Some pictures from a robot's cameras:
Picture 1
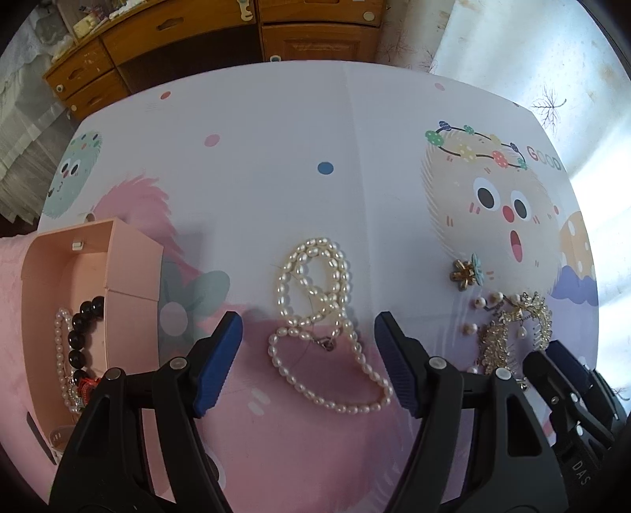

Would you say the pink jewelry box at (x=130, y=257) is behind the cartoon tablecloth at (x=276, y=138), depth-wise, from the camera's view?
no

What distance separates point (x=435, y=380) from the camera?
6.4 cm

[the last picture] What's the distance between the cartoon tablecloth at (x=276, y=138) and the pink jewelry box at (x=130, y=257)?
12.6 cm

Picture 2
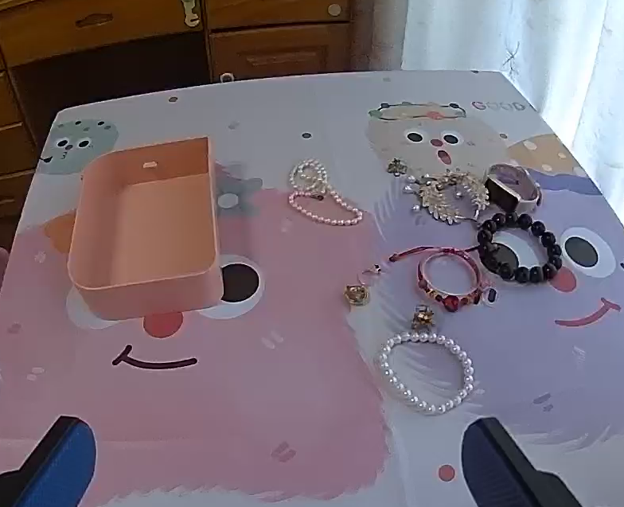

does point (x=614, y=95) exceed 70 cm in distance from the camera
no

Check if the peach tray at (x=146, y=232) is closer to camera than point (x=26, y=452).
no

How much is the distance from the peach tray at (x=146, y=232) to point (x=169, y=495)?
25.8 cm

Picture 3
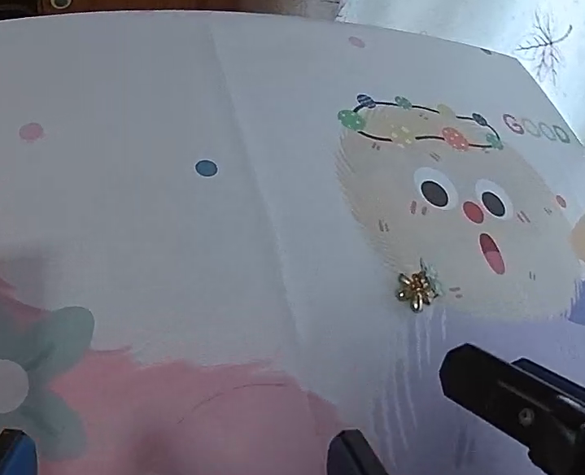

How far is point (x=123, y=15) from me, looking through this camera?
29.9 cm

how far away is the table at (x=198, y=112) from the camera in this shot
26.1 cm

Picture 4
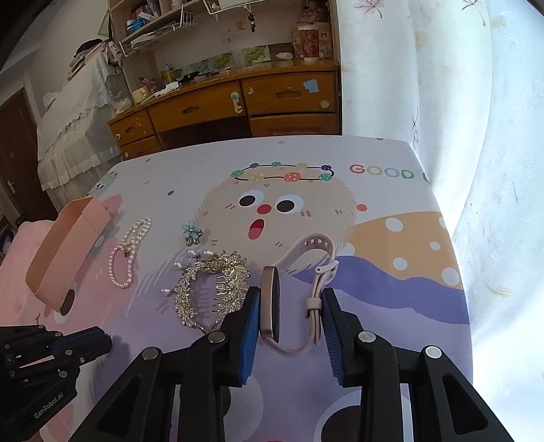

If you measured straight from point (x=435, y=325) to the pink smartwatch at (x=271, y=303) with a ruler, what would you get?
12.2 cm

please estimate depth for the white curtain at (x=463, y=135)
13.1 cm

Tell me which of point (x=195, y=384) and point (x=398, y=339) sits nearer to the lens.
point (x=195, y=384)

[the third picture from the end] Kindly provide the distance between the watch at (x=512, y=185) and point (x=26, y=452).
53.2 cm

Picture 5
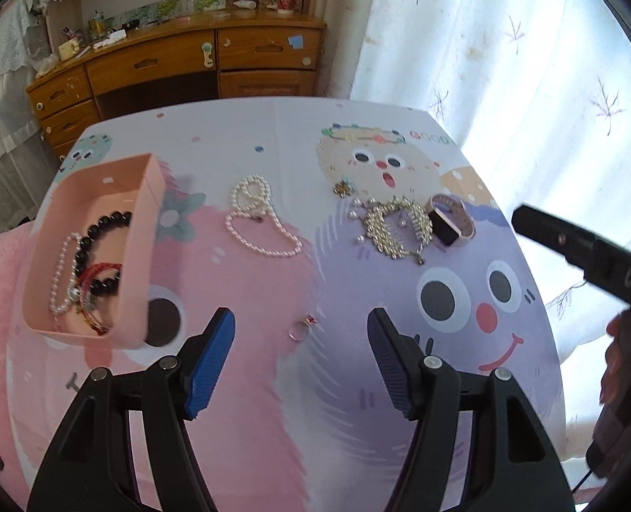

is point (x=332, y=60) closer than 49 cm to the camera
no

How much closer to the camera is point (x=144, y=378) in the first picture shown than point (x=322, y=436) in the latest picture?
9.2 cm

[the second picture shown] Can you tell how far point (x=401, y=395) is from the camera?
35.8 cm

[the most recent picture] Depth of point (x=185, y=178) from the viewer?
25.1 cm

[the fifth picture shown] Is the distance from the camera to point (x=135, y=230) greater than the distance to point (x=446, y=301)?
no

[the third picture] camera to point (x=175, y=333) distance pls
18.8 cm

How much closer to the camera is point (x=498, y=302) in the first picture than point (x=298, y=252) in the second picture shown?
32.2 cm

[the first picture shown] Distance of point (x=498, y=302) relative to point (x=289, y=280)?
14.4 cm

